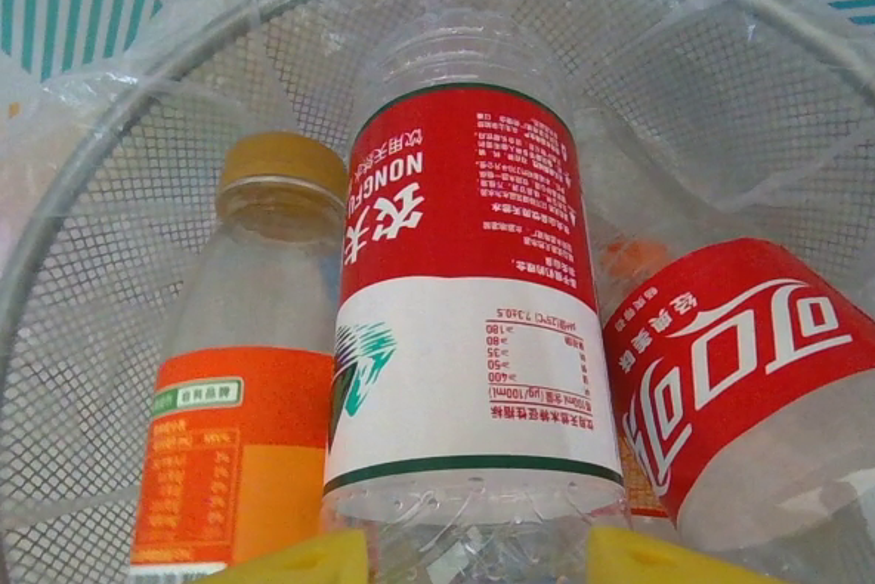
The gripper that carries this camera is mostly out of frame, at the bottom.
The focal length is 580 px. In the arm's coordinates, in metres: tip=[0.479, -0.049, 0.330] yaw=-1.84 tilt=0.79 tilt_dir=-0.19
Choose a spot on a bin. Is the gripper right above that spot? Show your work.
Bin: at (133, 148)
Where the gripper would land: (476, 559)
Error right in the picture: about -0.107 m
Error up in the picture: about 0.117 m
Picture right, in the arm's axes = (cos(yaw), sin(yaw)) = (cos(-1.84), sin(-1.84)) = (-0.266, -0.964)
Picture up, in the arm's axes = (-sin(yaw), cos(yaw)) = (0.964, -0.266)
Move = error right * picture right + error up * picture up = -0.107 * (-0.266, -0.964) + 0.117 * (0.964, -0.266) = (0.141, 0.072) m
New position = tip + move = (0.479, -0.049) + (0.141, 0.072) = (0.620, 0.023) m
Distance to move = sqrt(0.141^2 + 0.072^2) = 0.158 m
Lined up (within 0.02 m)? 0.158 >= 0.02, so no
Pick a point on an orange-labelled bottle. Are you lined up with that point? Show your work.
Orange-labelled bottle: at (237, 442)
Where the gripper would land: (476, 559)
Error right in the picture: about -0.055 m
Error up in the picture: about 0.024 m
Picture right, in the arm's axes = (cos(yaw), sin(yaw)) = (cos(-1.84), sin(-1.84)) = (-0.266, -0.964)
Picture up, in the arm's axes = (-sin(yaw), cos(yaw)) = (0.964, -0.266)
Move = error right * picture right + error up * picture up = -0.055 * (-0.266, -0.964) + 0.024 * (0.964, -0.266) = (0.038, 0.047) m
New position = tip + move = (0.479, -0.049) + (0.038, 0.047) = (0.517, -0.002) m
Distance to move = sqrt(0.038^2 + 0.047^2) = 0.060 m
Lined up (within 0.02 m)? 0.060 >= 0.02, so no
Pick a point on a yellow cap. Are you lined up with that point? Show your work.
Yellow cap: at (281, 161)
Where the gripper would land: (476, 559)
Error right in the picture: about -0.057 m
Error up in the picture: about 0.105 m
Picture right, in the arm's axes = (cos(yaw), sin(yaw)) = (cos(-1.84), sin(-1.84)) = (-0.266, -0.964)
Picture up, in the arm's axes = (-sin(yaw), cos(yaw)) = (0.964, -0.266)
Move = error right * picture right + error up * picture up = -0.057 * (-0.266, -0.964) + 0.105 * (0.964, -0.266) = (0.116, 0.027) m
New position = tip + move = (0.479, -0.049) + (0.116, 0.027) = (0.595, -0.022) m
Distance to move = sqrt(0.116^2 + 0.027^2) = 0.119 m
Lined up (within 0.02 m)? 0.119 >= 0.02, so no
